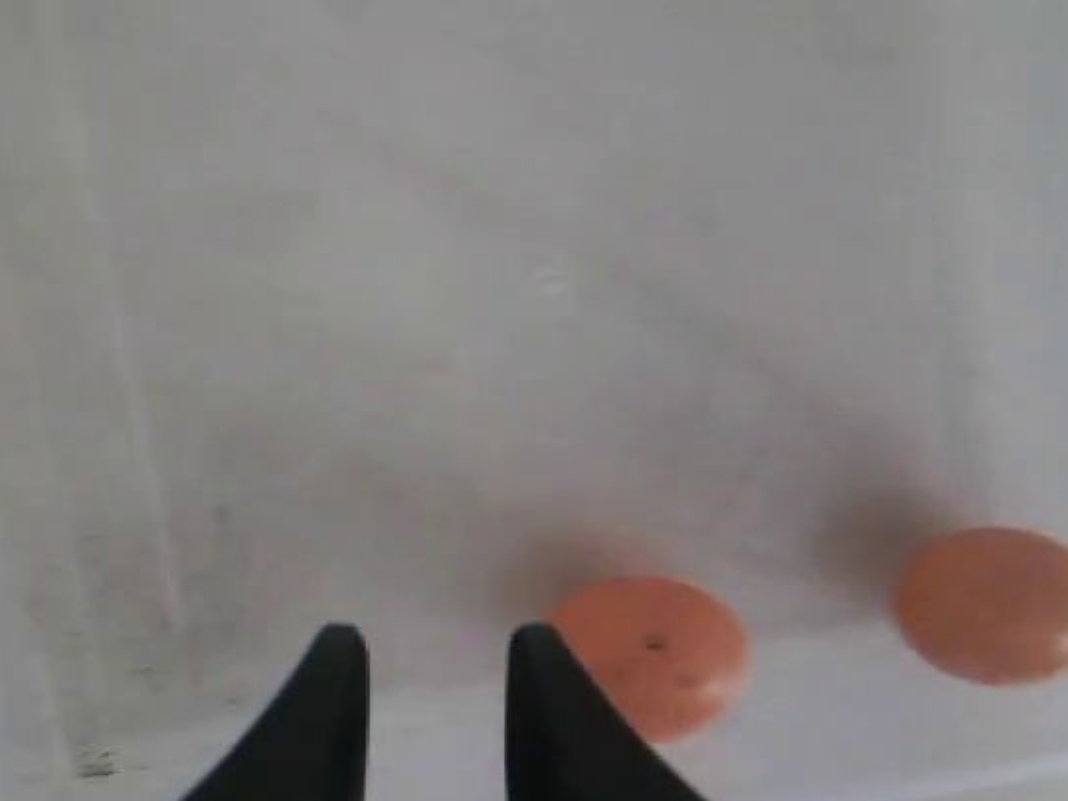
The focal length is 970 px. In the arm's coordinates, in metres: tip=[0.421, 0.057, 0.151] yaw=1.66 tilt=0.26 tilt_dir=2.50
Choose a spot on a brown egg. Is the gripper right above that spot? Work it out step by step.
Brown egg: at (991, 604)
Where the gripper would land: (344, 460)
Offset right in the picture ≈ 0.171 m
Offset up in the picture ≈ -0.033 m
Picture right, in the arm's axes = (cos(yaw), sin(yaw)) = (cos(1.66), sin(1.66)) = (-0.089, 0.996)
Picture up, in the arm's axes = (-sin(yaw), cos(yaw)) = (-0.996, -0.089)
Move = offset right · picture right + offset up · picture up = 0.171 · (-0.089, 0.996) + (-0.033) · (-0.996, -0.089) = (0.018, 0.173) m
Target = tip + move = (0.421, 0.057) + (0.018, 0.173) = (0.439, 0.230) m
Length of the move = √(0.018² + 0.173²) = 0.174 m
Lined up (within 0.02 m)? 0.174 ≥ 0.02, so no
